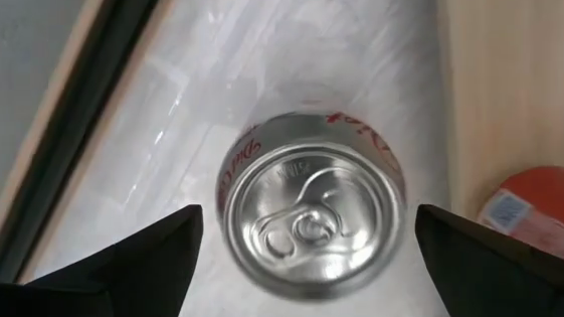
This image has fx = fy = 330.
depth reading for point x=144, y=140 (inches)	8
camera-nearest of point x=317, y=173 and point x=120, y=126	point x=317, y=173
point x=245, y=130-point x=515, y=155 closer to camera	point x=515, y=155
